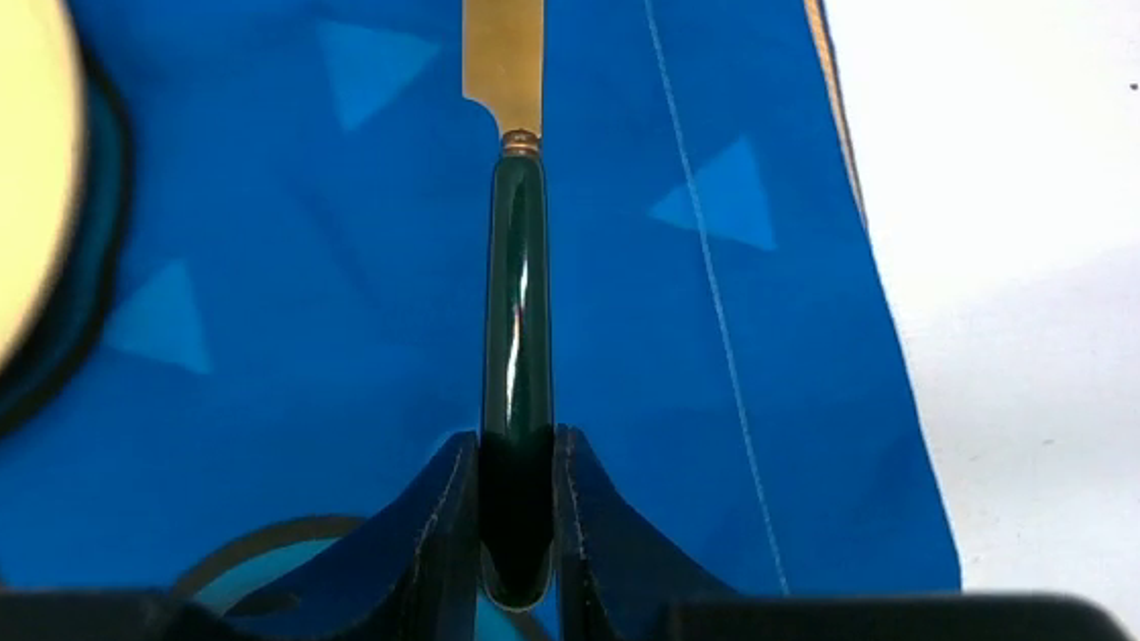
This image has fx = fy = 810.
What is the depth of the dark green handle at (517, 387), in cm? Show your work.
Actual size ≈ 8.4 cm
Opposite edges: (513, 607), (522, 151)
Size in the image = √((522 − 513)² + (607 − 151)²) = 456 px
Distance from the camera = focal length × actual size / size in the image = 810 × 8.4 / 456 = 14.9 cm
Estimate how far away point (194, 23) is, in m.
0.221
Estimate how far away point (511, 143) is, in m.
0.148
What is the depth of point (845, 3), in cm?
21.6
